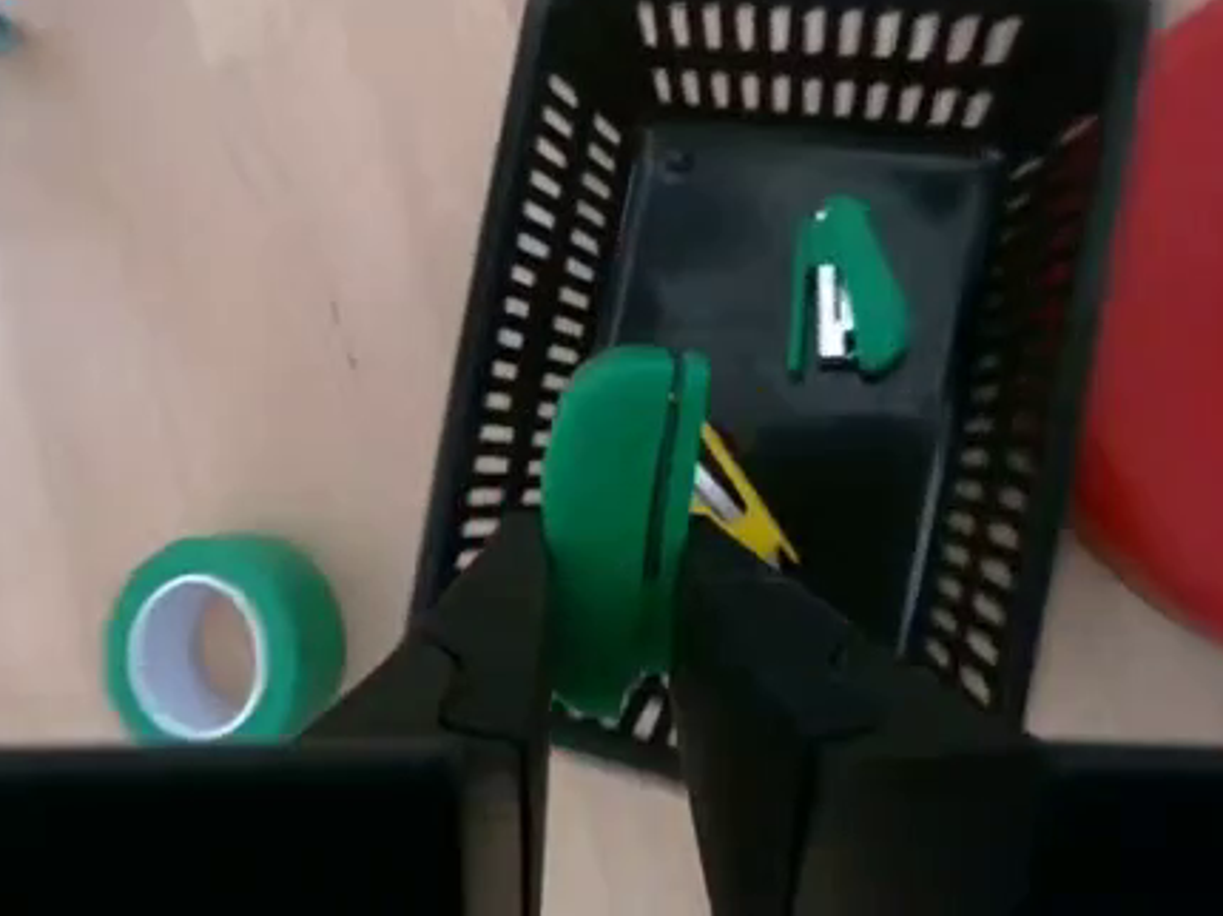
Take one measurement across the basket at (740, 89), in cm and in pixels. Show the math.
True span ≈ 11.2 cm
Opposite edges: (481, 239), (1088, 352)
Span in pixels = √((1088 − 481)² + (352 − 239)²) = 617 px
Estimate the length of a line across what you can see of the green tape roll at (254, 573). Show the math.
True span ≈ 6.2 cm
Opposite edges: (109, 638), (342, 638)
Span in pixels = 342 − 109 = 233 px
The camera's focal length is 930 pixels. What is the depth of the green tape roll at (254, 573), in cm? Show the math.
Distance from the camera = focal length × true span / span in pixels = 930 × 6.2 / 233 = 24.7 cm
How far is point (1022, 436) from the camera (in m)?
0.170
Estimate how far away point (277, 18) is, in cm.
27.3
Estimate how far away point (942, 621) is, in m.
0.192
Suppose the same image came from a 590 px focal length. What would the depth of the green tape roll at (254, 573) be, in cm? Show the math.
Distance from the camera = focal length × true span / span in pixels = 590 × 6.2 / 233 = 15.7 cm
